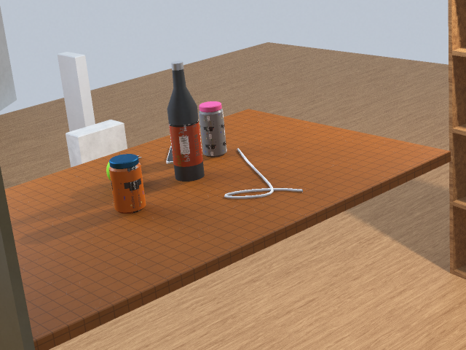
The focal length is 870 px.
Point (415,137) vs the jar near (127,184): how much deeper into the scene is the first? That's about 334 centimetres.
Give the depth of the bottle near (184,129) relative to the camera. Approximately 218 centimetres.
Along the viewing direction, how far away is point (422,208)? I'd estimate 430 centimetres.
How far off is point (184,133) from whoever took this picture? 218 centimetres from the camera.
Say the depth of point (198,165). Roughly 222 centimetres from the viewpoint.
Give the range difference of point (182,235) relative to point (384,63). Estimated -537 centimetres.
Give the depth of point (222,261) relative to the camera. The depth is 179 centimetres.
